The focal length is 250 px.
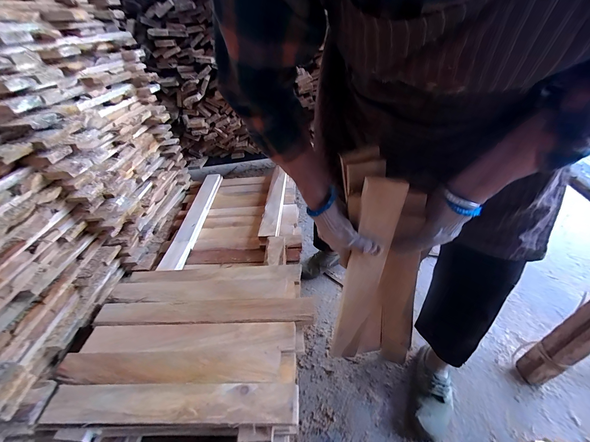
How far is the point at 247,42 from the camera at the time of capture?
246 mm

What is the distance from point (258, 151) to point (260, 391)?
1.235m

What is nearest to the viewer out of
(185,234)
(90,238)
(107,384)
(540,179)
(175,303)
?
(540,179)

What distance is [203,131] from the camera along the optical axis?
1.317 meters

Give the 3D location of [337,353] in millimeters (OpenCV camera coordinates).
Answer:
(109, 336, 641)

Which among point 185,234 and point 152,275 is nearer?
point 152,275

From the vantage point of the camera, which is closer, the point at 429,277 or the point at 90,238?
the point at 429,277

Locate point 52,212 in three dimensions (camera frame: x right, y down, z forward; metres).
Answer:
(-0.604, -0.022, 0.630)

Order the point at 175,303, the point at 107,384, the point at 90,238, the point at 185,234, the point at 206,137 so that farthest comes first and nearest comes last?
the point at 206,137
the point at 185,234
the point at 90,238
the point at 175,303
the point at 107,384

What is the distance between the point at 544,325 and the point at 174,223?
1.364 metres

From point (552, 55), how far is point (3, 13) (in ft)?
3.101

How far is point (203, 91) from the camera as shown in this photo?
3.862 ft

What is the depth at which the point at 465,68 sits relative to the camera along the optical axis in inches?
8.79

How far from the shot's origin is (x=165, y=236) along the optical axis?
3.431ft

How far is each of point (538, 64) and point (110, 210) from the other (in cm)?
92.8

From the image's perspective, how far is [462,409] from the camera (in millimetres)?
637

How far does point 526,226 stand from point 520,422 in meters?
0.557

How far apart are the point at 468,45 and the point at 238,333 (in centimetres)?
61.1

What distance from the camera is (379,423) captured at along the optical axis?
632 mm

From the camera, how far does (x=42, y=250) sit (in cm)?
61.4

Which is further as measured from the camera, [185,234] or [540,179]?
[185,234]

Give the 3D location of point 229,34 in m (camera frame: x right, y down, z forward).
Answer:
(-0.065, -0.186, 0.252)

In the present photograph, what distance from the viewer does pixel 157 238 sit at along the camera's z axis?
102.6cm
